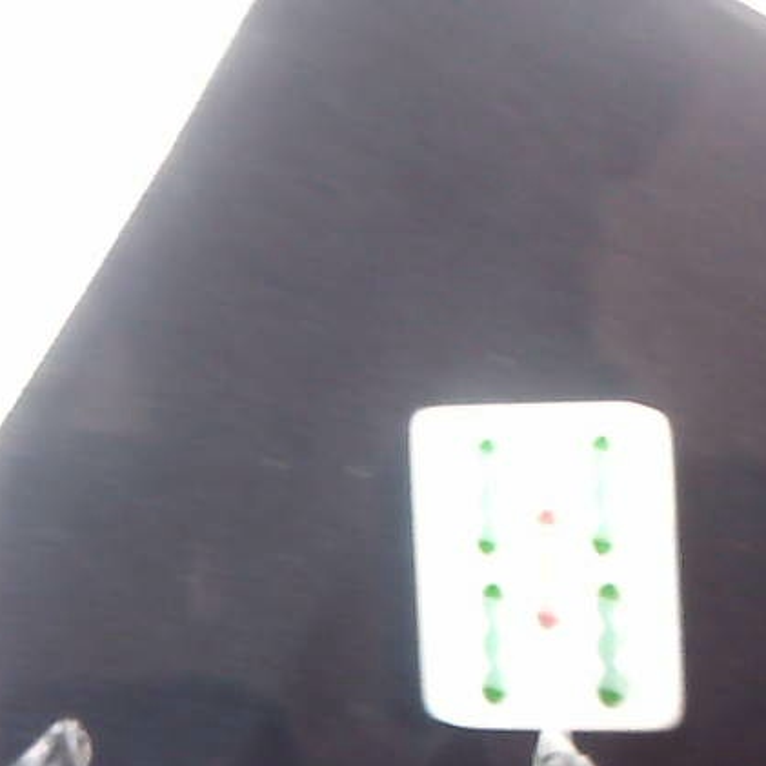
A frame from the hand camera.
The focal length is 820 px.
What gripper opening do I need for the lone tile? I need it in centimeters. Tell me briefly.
Close to 3.7 cm.
